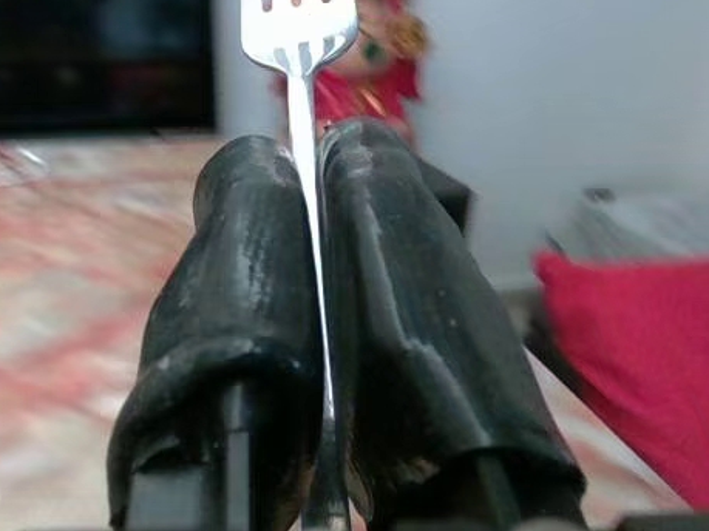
**Could you work out the distance between the surface at [19, 483] and the fork near [300, 31], in centimetres? Number only.**
21.6

**what depth is the fork near [300, 31] at
Report lengths in centimetres. Number only.**
11.1

**Estimate depth: the surface at [300, 165]. Report lengths in centimetres. Number only.**
9.8

**camera to the surface at [17, 317] distance pls
Report lengths in centimetres. Number only.**
34.3

**Is the surface at [536, 409] nearer the camera than the surface at [62, 230] is? Yes or no?**
yes

